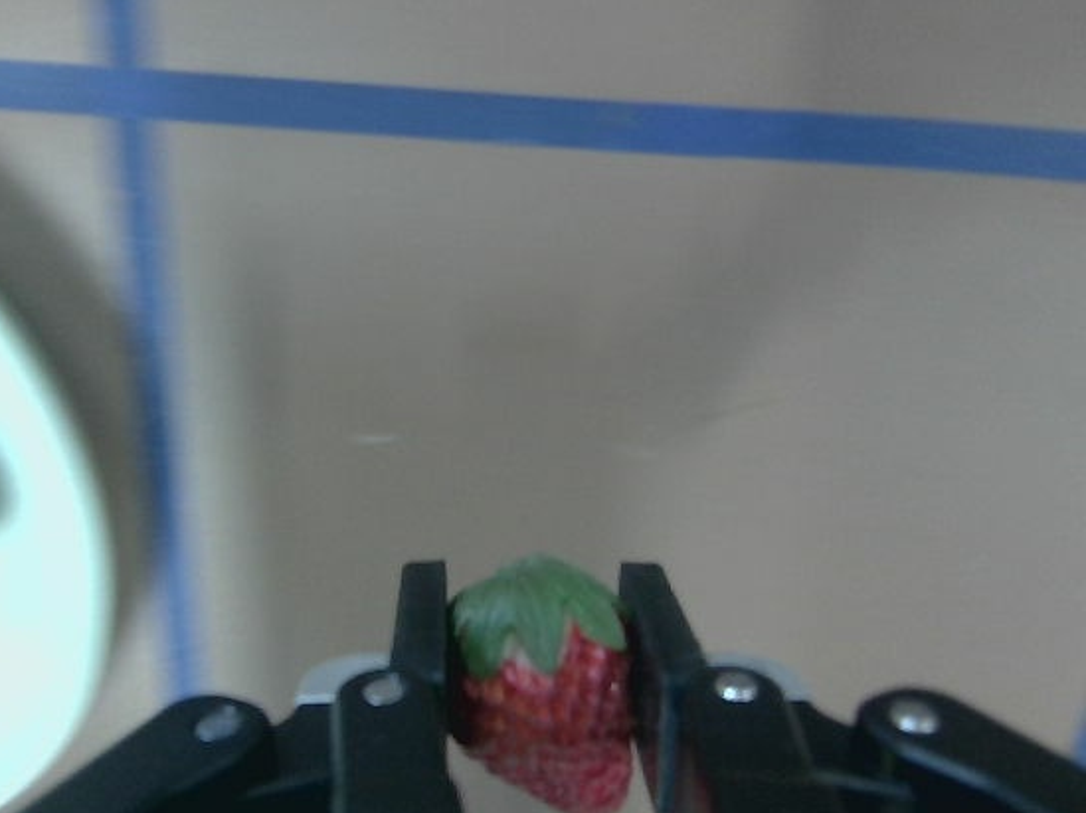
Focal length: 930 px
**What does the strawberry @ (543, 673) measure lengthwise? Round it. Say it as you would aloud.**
four centimetres

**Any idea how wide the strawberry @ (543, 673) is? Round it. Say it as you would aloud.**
two centimetres

